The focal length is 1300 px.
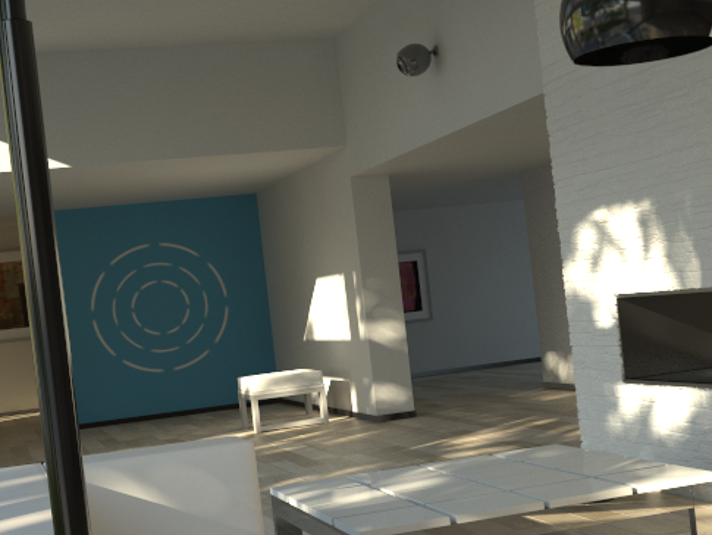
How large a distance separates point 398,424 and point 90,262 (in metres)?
4.51

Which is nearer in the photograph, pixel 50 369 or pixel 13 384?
pixel 50 369

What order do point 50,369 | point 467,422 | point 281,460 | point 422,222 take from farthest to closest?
1. point 422,222
2. point 467,422
3. point 281,460
4. point 50,369

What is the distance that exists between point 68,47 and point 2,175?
108cm

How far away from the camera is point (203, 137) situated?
10.0 meters

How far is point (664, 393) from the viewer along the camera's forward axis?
5591mm

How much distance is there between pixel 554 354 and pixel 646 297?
18.3ft

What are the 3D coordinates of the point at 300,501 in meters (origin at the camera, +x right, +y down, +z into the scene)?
(-0.20, 0.82, 4.55)

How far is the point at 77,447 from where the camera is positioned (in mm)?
883

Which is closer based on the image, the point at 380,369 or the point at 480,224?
the point at 380,369

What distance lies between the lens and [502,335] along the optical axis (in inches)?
610

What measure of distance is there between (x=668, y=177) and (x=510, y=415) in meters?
4.55

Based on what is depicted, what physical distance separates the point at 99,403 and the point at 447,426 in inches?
193

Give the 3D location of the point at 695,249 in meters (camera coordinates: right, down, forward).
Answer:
(1.37, -0.07, 5.25)

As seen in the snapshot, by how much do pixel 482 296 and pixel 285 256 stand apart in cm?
355

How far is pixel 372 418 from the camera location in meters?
10.4

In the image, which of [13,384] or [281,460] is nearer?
[281,460]

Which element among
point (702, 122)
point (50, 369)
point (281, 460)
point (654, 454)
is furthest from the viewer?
point (281, 460)

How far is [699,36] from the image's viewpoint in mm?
2375

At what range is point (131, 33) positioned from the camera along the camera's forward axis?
938 cm

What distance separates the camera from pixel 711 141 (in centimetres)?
508

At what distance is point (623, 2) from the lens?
2.18 meters

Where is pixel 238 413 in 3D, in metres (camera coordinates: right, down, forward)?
(-1.15, 1.44, 12.74)
